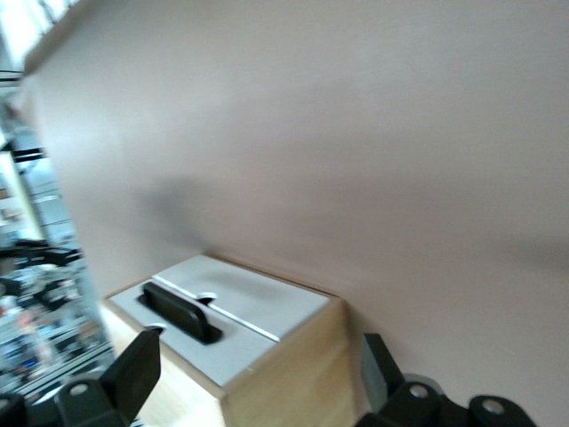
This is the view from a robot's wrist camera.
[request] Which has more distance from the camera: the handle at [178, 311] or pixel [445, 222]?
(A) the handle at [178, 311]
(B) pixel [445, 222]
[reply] (A) the handle at [178, 311]
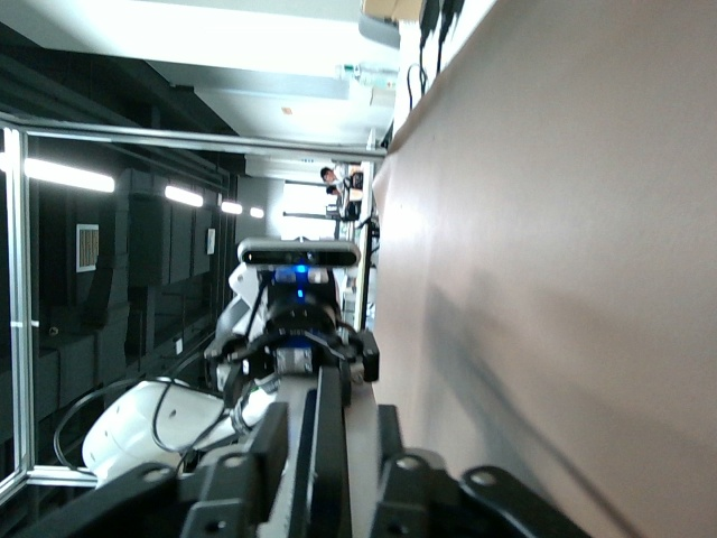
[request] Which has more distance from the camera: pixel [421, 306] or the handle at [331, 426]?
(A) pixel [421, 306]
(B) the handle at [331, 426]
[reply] (A) pixel [421, 306]
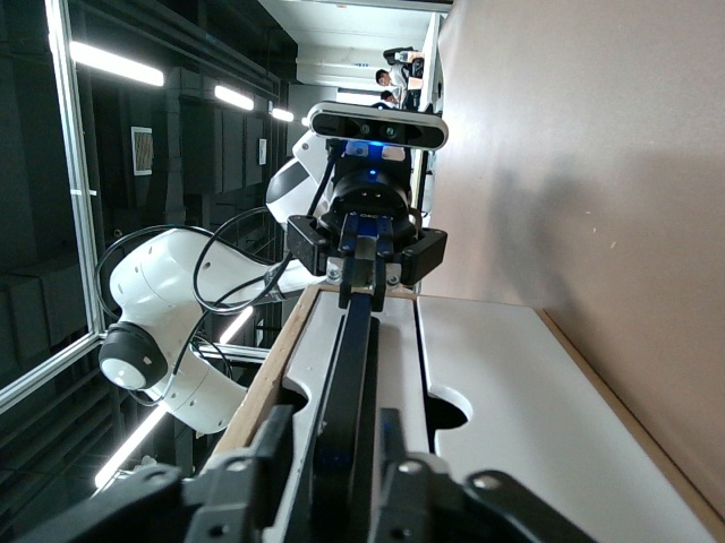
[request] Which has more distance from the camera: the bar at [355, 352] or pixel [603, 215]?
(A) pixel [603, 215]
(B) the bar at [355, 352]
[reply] (A) pixel [603, 215]
